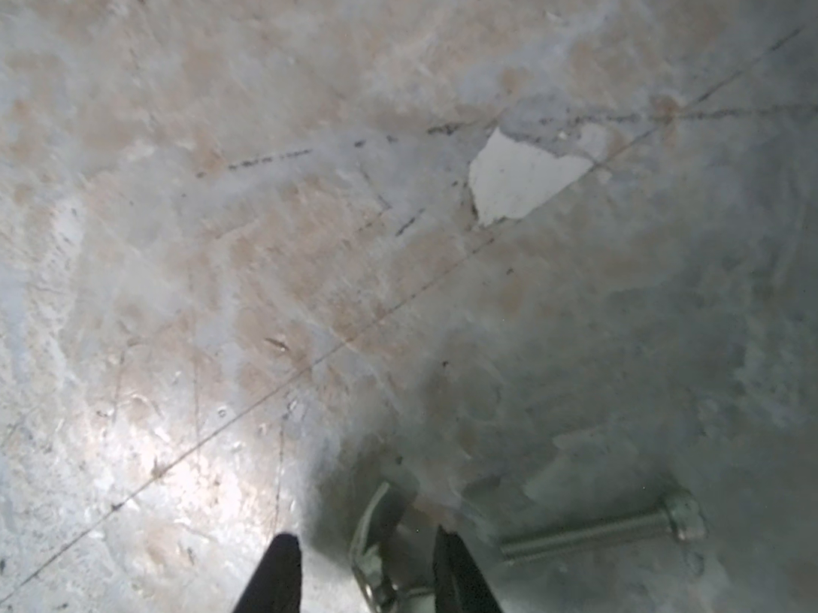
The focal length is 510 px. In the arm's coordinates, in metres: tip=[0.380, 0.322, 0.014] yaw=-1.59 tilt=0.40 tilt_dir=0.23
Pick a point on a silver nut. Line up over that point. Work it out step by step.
Silver nut: at (390, 563)
Where the gripper would land: (357, 537)
Offset right in the picture ≈ 0.007 m
Offset up in the picture ≈ -0.005 m
Picture right, in the arm's axes = (cos(yaw), sin(yaw)) = (cos(-1.59), sin(-1.59)) = (-0.019, -1.000)
Picture up, in the arm's axes = (-sin(yaw), cos(yaw)) = (1.000, -0.019)
Move = offset right · picture right + offset up · picture up = 0.007 · (-0.019, -1.000) + (-0.005) · (1.000, -0.019) = (-0.005, -0.007) m
New position = tip + move = (0.380, 0.322) + (-0.005, -0.007) = (0.375, 0.315) m
Length of the move = √((-0.005)² + (-0.007)²) = 0.009 m
Already lined up (within 0.02 m)? 0.009 < 0.02, so yes
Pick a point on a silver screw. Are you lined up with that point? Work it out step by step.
Silver screw: at (603, 530)
Where the gripper would land: (357, 537)
Offset right in the picture ≈ 0.048 m
Offset up in the picture ≈ 0.004 m
Picture right, in the arm's axes = (cos(yaw), sin(yaw)) = (cos(-1.59), sin(-1.59)) = (-0.019, -1.000)
Picture up, in the arm's axes = (-sin(yaw), cos(yaw)) = (1.000, -0.019)
Move = offset right · picture right + offset up · picture up = 0.048 · (-0.019, -1.000) + 0.004 · (1.000, -0.019) = (0.003, -0.048) m
New position = tip + move = (0.380, 0.322) + (0.003, -0.048) = (0.383, 0.274) m
Length of the move = √(0.003² + (-0.048)²) = 0.048 m
Lined up (within 0.02 m)? 0.048 ≥ 0.02, so no
